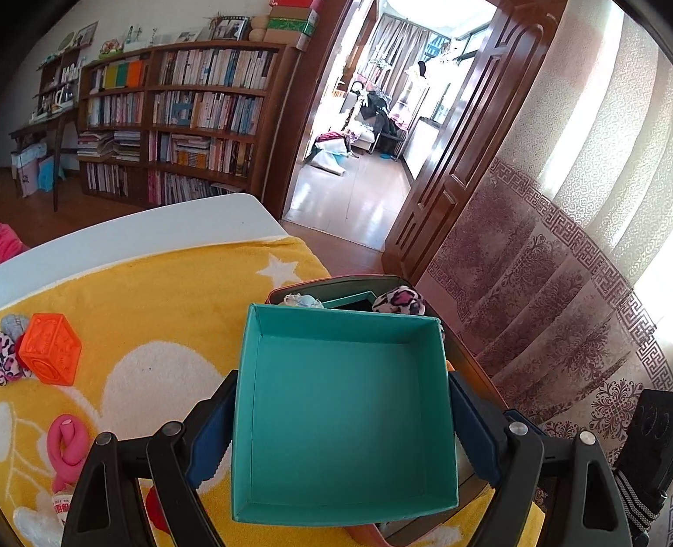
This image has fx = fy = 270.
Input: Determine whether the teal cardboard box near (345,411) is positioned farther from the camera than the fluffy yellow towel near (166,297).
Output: No
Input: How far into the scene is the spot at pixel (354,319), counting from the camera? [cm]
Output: ~11.6 cm
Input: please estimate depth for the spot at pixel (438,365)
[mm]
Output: ~106 mm
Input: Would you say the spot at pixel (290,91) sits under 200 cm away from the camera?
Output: Yes
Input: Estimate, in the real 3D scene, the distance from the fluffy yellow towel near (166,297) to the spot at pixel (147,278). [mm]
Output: ~49 mm
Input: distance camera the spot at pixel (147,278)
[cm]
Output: ~28.3 cm
